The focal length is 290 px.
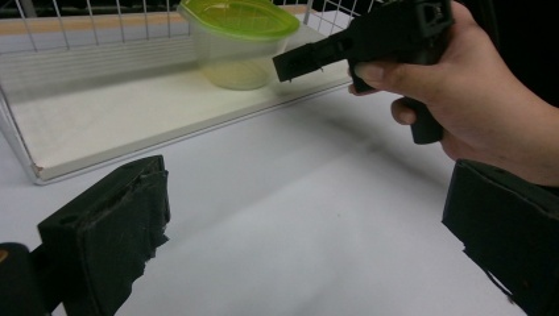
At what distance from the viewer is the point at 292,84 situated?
0.32 m

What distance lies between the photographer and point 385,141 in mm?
295

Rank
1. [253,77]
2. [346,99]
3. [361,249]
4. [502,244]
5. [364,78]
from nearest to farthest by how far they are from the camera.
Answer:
[502,244], [361,249], [364,78], [253,77], [346,99]

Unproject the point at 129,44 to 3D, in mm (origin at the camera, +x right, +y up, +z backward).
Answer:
(-162, 124, -308)

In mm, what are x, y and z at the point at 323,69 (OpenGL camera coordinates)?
(55, 112, -359)

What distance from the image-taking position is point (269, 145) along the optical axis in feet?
0.84

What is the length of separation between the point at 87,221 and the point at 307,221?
160mm

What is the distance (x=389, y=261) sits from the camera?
192 mm

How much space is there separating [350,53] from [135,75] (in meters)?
0.20

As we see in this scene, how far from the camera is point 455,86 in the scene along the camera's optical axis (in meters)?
0.19

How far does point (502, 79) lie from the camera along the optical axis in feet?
0.60

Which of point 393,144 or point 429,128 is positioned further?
point 393,144

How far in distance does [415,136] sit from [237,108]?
155 mm

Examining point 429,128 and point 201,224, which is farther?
point 429,128

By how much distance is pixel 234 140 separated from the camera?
0.824 feet

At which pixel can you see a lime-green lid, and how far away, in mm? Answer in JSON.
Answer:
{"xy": [237, 30], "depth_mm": 243}

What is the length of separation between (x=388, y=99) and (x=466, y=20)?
0.531ft

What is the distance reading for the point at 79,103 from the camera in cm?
22.5
